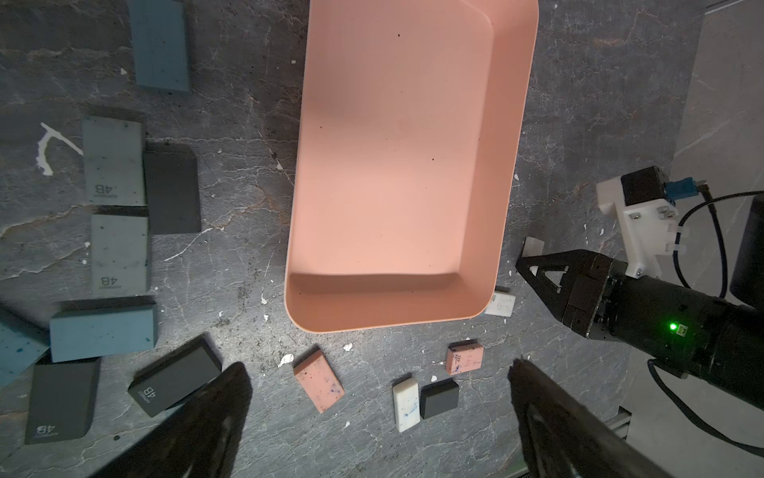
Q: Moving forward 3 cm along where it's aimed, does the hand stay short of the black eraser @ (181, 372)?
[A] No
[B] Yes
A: B
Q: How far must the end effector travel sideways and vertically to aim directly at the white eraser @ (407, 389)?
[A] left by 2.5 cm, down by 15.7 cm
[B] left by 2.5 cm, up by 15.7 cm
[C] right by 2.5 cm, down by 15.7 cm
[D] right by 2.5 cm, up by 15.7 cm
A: C
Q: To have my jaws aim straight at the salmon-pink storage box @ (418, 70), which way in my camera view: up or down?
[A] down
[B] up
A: B
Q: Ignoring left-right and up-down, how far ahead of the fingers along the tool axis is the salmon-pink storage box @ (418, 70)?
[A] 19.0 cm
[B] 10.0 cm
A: A
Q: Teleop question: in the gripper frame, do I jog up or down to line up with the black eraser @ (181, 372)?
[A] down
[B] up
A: A
